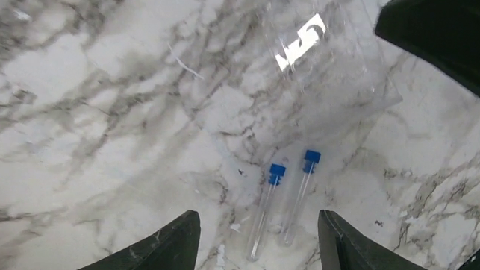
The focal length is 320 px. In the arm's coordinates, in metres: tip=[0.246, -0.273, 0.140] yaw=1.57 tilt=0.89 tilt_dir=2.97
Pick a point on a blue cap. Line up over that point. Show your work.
Blue cap: pixel (278, 169)
Spot straight below the gripper: (236, 199)
Offset right in the picture ≈ 0.034 m
Offset up in the picture ≈ 0.024 m
Picture right, in the arm's axes = (cos(yaw), sin(yaw)) = (cos(1.57), sin(1.57)) = (0.001, 1.000)
Picture up, in the arm's axes = (-sin(yaw), cos(yaw)) = (-1.000, 0.001)
Move = offset right × picture right + offset up × picture up = 0.034 × (0.001, 1.000) + 0.024 × (-1.000, 0.001) = (-0.024, 0.034) m
Goal = tip + move = (0.246, -0.273) + (-0.024, 0.034) = (0.222, -0.239) m
Distance to move = √((-0.024)² + 0.034²) = 0.042 m
Lined up already (within 0.02 m)? 0.042 ≥ 0.02, so no
